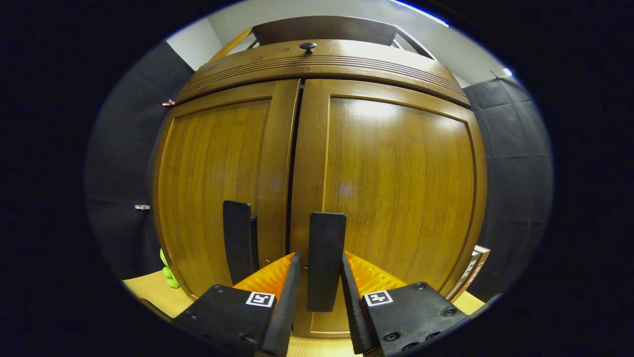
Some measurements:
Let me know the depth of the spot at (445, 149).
approx. 6 in

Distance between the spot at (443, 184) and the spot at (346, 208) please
approx. 5 in

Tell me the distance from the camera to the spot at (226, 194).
approx. 7 in

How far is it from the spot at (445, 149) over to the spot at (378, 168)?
approx. 4 in

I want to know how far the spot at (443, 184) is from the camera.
approx. 6 in

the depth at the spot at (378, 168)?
approx. 6 in

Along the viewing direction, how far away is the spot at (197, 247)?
approx. 7 in

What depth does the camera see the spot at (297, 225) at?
approx. 6 in

